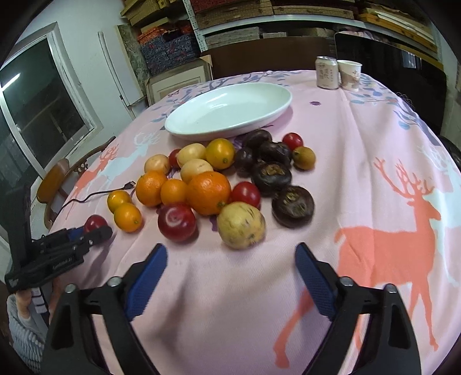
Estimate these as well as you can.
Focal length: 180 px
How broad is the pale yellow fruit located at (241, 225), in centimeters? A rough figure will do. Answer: 4 centimetres
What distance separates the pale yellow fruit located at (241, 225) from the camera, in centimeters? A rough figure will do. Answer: Somewhere near 13 centimetres.
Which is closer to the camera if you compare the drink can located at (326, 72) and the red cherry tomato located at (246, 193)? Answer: That's the red cherry tomato.
